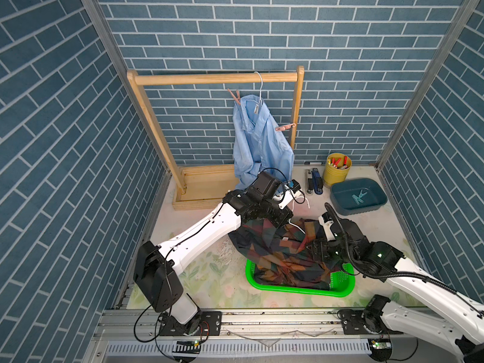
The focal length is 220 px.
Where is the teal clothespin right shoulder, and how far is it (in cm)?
(358, 199), 107.7 cm
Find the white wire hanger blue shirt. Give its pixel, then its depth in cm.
(261, 102), 77.8 cm
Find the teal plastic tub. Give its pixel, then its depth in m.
(348, 197), 1.100 m
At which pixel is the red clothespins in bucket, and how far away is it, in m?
(332, 161), 1.070 m
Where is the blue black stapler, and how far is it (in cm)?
(318, 181), 110.9 cm
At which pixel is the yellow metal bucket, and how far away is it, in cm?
(337, 165), 109.3 cm
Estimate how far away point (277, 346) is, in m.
0.72
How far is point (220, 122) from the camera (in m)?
1.07
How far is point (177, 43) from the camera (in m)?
0.81
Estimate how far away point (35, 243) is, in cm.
54.5
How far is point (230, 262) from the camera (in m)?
0.89
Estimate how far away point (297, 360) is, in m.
0.69
